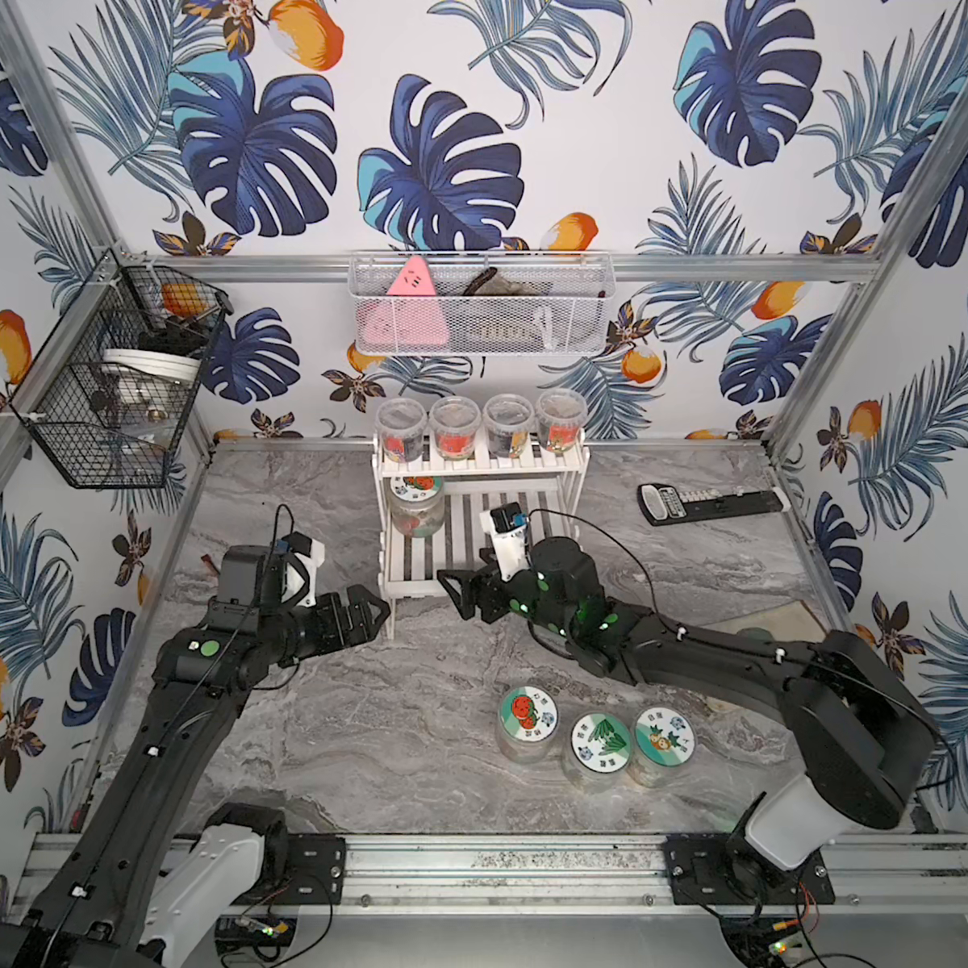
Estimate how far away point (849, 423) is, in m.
1.058
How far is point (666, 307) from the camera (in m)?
1.041
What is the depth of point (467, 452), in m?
0.828
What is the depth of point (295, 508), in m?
1.142
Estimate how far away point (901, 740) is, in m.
0.472
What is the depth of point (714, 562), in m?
1.061
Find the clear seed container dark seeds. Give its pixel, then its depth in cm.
(510, 418), 80.1 cm
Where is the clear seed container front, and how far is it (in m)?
(455, 422), 0.795 m
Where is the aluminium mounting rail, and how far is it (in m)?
(394, 875), 0.772 m
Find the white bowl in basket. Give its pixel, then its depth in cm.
(165, 365), 81.3 cm
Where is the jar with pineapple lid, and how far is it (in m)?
(665, 739), 0.785 m
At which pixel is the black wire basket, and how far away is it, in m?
(104, 406), 0.944 m
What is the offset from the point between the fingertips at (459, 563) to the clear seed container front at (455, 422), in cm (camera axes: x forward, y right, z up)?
-4.6, -0.5, 19.0
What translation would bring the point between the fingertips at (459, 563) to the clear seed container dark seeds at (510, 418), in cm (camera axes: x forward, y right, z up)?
-4.1, 6.8, 19.7
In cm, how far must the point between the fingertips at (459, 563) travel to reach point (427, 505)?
10.1
